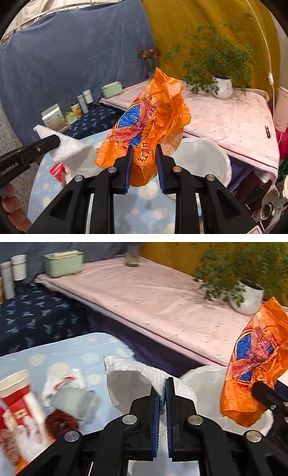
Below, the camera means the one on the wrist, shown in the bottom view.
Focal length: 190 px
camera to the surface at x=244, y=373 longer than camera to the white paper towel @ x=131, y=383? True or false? True.
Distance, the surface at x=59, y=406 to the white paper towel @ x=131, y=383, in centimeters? Close to 29.0cm.
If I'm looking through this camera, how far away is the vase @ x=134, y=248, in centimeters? Around 105.4cm.
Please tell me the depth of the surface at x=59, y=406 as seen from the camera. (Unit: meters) I'd say 0.352m.
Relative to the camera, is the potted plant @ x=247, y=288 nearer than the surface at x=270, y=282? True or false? False.
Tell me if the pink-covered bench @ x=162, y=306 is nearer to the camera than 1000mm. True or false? True.
